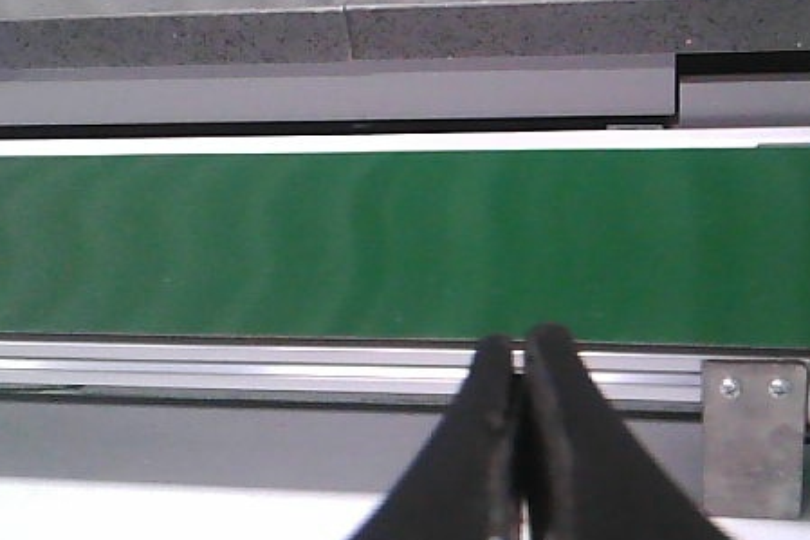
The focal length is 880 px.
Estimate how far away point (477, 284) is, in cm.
32.5
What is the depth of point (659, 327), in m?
0.293
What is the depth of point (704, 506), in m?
0.303
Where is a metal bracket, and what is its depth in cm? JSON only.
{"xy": [754, 439], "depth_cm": 28.6}
